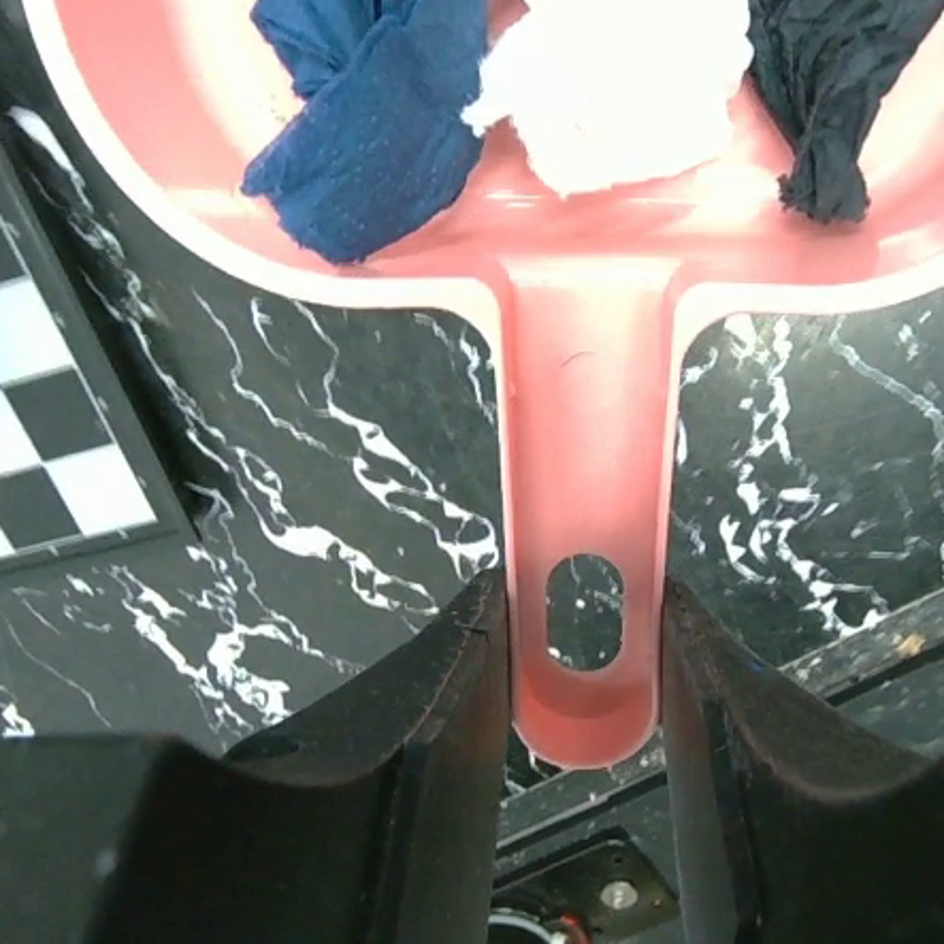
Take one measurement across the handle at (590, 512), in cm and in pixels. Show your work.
True span ≈ 2.4 cm
Edges: (506, 510), (667, 514)
Span in the image = √((667 - 506)² + (514 - 510)²) = 161 px
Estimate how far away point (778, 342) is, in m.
0.335
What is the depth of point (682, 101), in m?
0.111
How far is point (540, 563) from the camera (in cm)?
13.2
